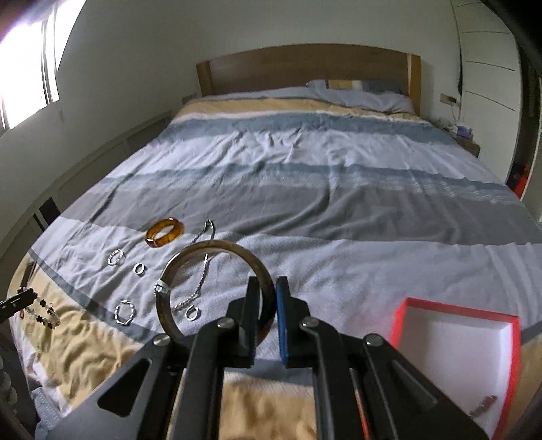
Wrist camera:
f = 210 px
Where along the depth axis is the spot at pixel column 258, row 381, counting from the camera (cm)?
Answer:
16.4
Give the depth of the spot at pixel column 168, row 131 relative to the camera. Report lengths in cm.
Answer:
106.3
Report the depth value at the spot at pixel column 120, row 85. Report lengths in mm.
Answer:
1049
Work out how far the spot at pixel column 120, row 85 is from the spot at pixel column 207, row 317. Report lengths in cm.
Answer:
186.2
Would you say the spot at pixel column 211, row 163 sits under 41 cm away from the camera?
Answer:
no
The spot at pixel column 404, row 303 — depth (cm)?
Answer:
16.7
